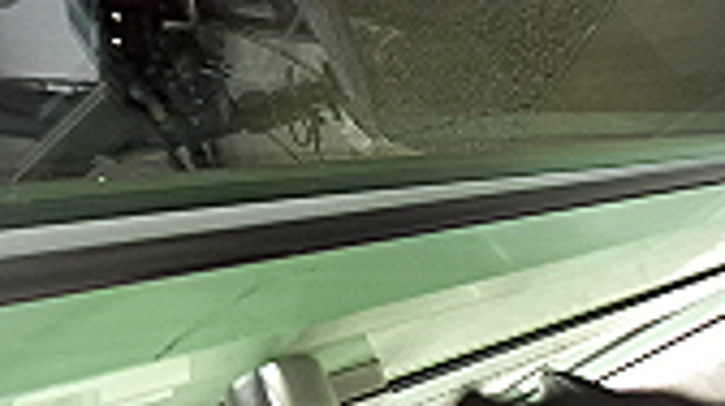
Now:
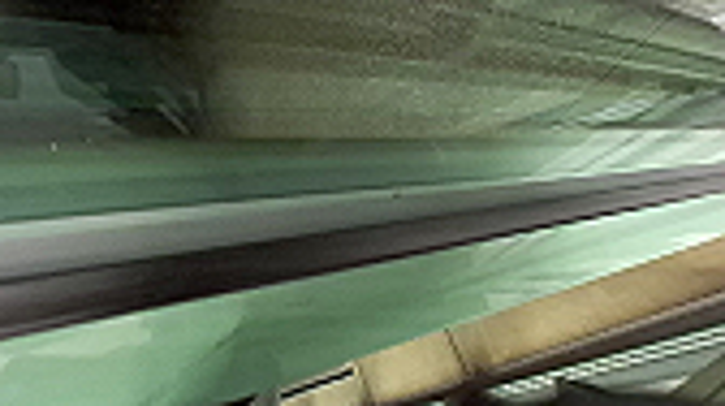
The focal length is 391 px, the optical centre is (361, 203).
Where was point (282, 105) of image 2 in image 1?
out of view
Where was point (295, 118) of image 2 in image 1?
out of view
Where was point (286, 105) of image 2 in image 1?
out of view
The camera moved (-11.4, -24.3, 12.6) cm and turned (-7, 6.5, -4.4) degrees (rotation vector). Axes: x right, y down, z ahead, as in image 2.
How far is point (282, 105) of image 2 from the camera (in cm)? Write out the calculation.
In image 1: out of view, so can't triangulate
Estimated depth ≈ 17.9 cm
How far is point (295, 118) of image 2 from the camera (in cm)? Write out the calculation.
In image 1: out of view, so can't triangulate
Estimated depth ≈ 18.2 cm
